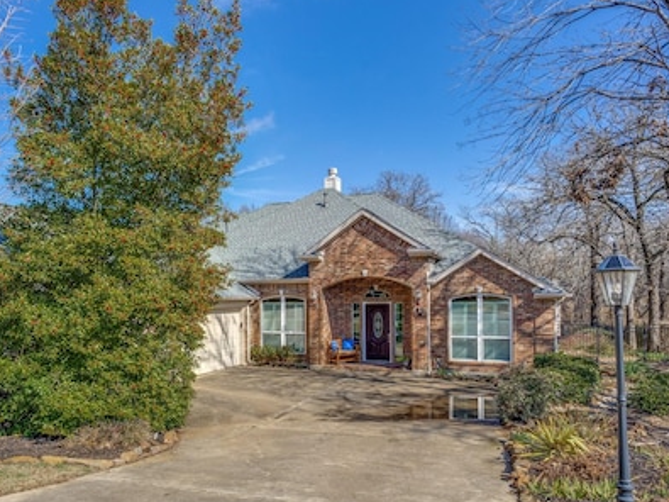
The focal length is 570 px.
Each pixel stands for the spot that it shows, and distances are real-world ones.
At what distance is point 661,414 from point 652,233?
15.7 metres

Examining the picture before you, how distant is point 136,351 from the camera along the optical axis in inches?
358

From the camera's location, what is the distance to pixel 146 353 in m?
9.13

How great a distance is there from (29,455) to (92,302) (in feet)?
8.29

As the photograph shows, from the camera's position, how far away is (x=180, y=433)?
10.3 m

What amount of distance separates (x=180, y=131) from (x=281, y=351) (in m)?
12.1

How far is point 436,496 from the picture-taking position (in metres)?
6.97

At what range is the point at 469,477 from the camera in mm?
7857

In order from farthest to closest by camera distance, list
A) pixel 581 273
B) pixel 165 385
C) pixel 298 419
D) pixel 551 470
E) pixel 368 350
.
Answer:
pixel 581 273
pixel 368 350
pixel 298 419
pixel 165 385
pixel 551 470

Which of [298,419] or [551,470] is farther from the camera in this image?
[298,419]

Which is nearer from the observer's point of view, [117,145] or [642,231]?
[117,145]

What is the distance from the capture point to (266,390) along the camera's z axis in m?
15.3

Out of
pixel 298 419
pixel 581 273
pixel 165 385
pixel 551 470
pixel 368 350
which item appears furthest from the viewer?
pixel 581 273

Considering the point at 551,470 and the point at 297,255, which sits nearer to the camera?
the point at 551,470

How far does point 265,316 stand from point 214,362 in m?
3.12

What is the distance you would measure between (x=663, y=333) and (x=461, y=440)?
2158 centimetres

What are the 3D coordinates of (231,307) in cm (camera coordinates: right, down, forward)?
(-379, 207, 2021)

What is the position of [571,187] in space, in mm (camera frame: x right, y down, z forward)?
(4744, -1258, 12189)

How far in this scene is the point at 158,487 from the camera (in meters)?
7.01

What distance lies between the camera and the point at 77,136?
10.1m

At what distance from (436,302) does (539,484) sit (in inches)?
485

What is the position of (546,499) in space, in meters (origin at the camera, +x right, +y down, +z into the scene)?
(2.48, 2.95, 6.85)

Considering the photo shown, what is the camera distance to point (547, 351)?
1845 centimetres
